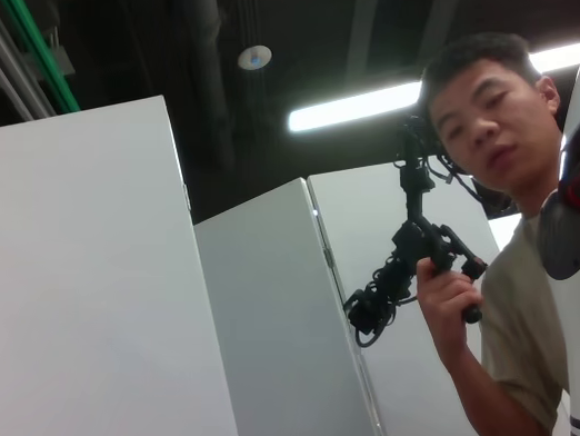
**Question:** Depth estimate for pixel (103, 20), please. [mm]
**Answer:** 3220 millimeters

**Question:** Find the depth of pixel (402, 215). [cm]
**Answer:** 148.4 centimeters

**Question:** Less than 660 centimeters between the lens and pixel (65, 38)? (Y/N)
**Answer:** Y

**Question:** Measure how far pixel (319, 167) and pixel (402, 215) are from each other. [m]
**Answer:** 3.593 meters

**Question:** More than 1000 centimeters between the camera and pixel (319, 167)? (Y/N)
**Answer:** N

